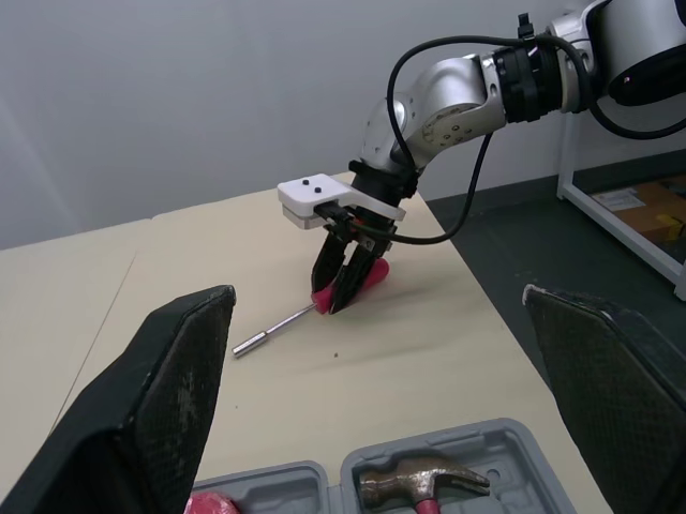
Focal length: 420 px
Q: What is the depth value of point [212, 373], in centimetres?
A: 8.5 centimetres.
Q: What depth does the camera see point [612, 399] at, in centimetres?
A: 7.1 centimetres.
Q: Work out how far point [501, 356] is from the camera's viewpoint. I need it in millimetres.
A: 328 millimetres.
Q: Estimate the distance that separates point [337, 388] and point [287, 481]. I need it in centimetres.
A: 8.3 centimetres.
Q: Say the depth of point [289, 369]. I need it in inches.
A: 13.8 inches.
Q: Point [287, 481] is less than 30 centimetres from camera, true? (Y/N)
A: Y.
